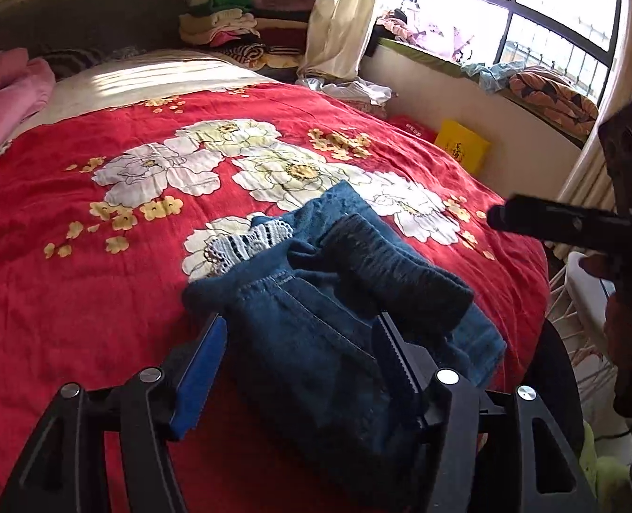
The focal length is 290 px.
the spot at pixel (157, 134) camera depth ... 37.8 centimetres
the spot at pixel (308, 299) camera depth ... 15.9 centimetres
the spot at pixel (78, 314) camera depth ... 16.0 centimetres
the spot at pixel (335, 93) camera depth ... 139.0 centimetres
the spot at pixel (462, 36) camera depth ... 152.2 centimetres
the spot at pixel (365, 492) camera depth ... 11.7 centimetres
